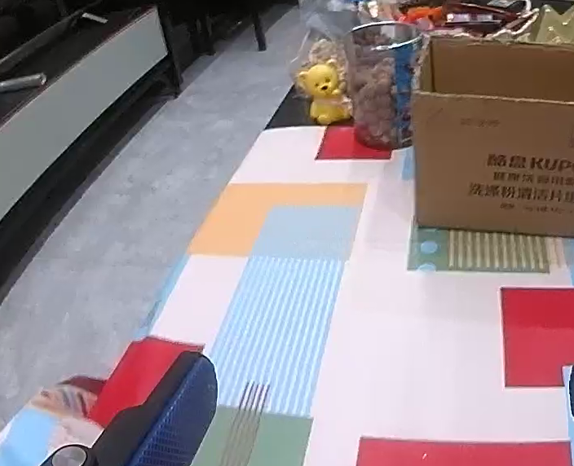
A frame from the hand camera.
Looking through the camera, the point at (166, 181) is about 1447 millimetres away.
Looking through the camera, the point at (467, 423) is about 319 millimetres away.
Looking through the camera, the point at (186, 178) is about 1434 millimetres away.
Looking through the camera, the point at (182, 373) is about 106 millimetres away.
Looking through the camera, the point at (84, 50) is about 1429 millimetres away.
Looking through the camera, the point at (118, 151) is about 1665 millimetres away.
